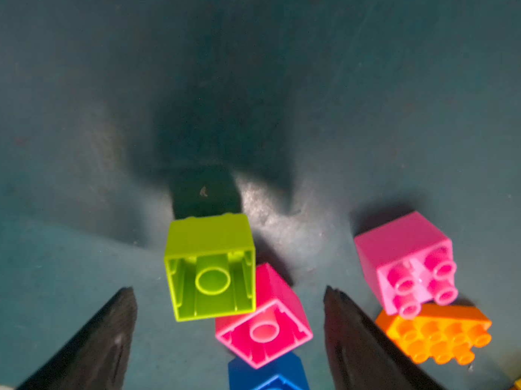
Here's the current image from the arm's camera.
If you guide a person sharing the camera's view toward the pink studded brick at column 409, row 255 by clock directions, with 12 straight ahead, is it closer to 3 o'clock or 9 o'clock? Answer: 3 o'clock
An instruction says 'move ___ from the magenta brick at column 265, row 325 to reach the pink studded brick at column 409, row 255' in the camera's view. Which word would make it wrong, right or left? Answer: left
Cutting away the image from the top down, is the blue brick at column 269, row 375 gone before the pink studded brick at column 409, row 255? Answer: no
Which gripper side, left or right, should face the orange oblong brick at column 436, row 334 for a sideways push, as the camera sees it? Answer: right
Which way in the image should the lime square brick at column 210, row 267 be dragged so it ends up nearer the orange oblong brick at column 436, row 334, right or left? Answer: right
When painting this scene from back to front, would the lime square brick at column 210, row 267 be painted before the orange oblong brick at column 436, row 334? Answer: no
